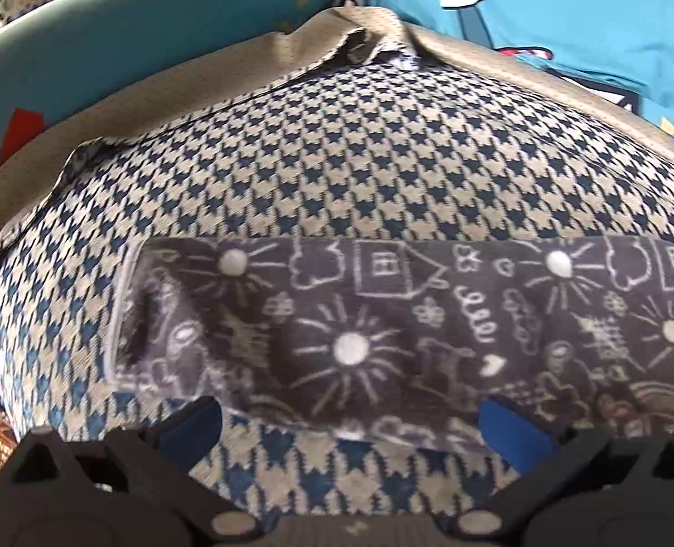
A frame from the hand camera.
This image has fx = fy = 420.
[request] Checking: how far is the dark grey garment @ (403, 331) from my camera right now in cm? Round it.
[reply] 18 cm
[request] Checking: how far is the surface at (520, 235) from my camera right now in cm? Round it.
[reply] 23 cm
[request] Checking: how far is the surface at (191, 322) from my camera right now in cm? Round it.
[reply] 17 cm
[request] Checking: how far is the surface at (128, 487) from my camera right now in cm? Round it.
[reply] 7 cm
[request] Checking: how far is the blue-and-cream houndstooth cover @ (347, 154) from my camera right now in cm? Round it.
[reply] 29 cm
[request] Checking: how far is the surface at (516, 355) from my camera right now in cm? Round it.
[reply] 17 cm
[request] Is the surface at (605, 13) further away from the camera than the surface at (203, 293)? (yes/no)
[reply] Yes
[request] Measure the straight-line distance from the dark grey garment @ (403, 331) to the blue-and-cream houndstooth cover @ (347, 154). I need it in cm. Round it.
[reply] 15 cm
